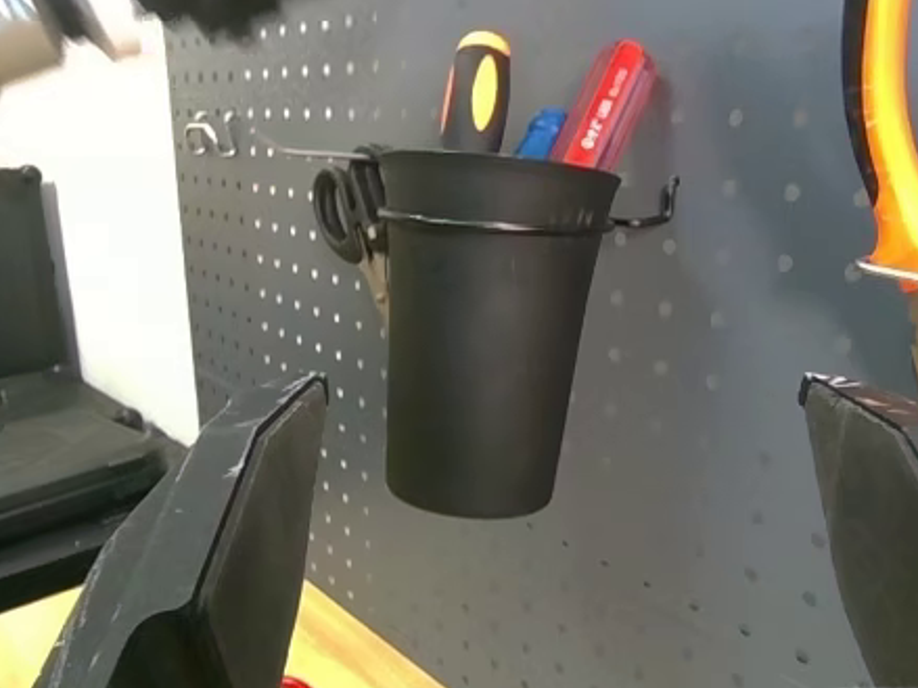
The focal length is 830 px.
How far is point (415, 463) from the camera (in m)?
0.285
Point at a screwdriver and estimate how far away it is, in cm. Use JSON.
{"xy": [475, 109], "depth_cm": 31.3}
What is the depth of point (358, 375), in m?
0.507
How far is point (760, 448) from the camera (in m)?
0.311
